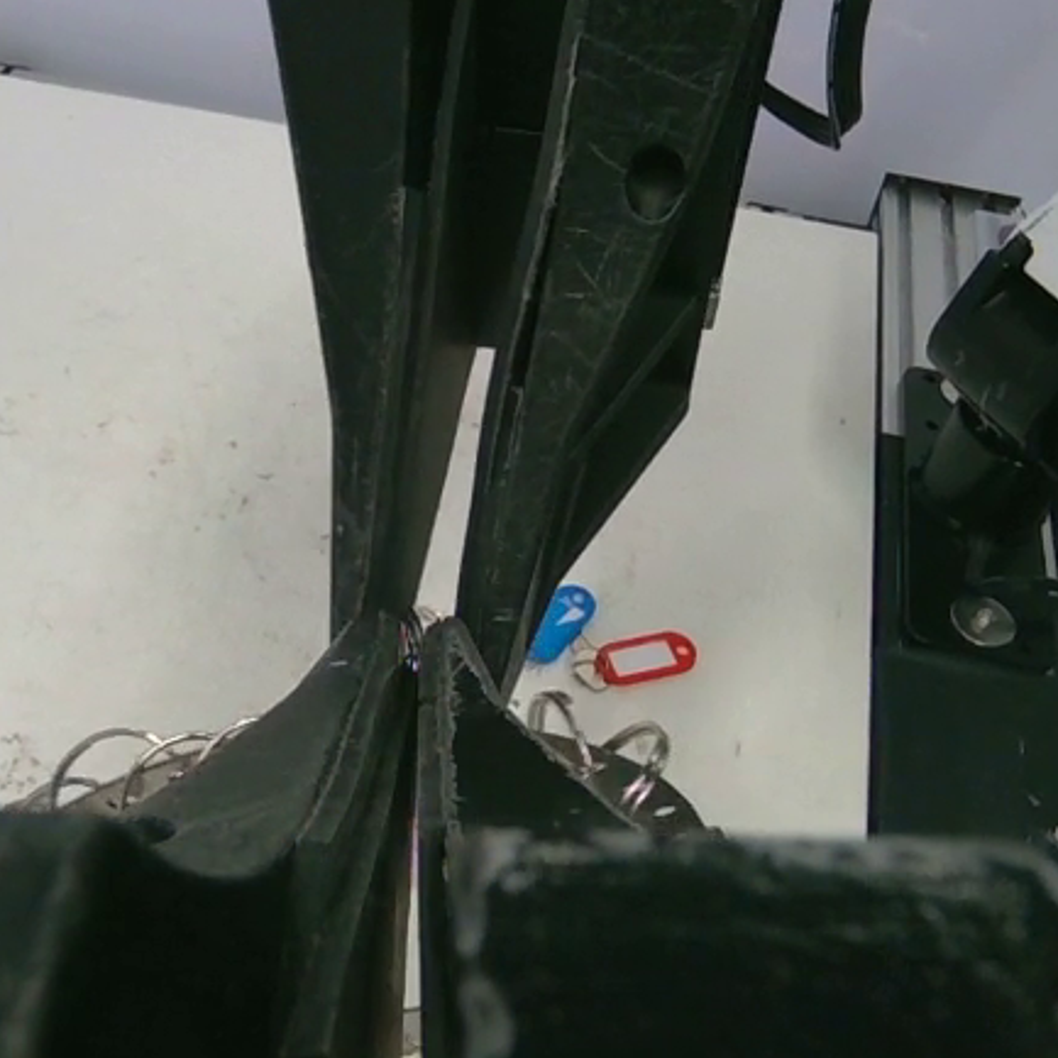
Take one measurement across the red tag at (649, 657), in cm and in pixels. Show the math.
Actual size ≈ 4.7 cm
Endpoints: (600, 668), (696, 647)
Size in pixels = √((696 − 600)² + (668 − 647)²) = 98 px
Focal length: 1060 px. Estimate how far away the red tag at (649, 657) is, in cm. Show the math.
Distance = focal length × actual size / size in pixels = 1060 × 4.7 / 98 = 50.8 cm
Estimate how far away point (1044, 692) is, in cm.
48.6
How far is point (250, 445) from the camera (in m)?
0.573
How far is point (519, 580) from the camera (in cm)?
15.0
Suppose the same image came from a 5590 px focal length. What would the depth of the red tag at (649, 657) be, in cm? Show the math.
Distance = focal length × actual size / size in pixels = 5590 × 4.7 / 98 = 268.1 cm
